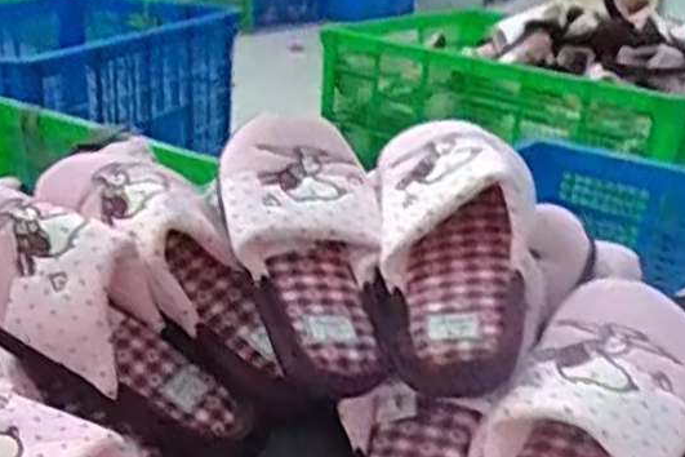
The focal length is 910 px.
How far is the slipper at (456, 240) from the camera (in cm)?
62.5
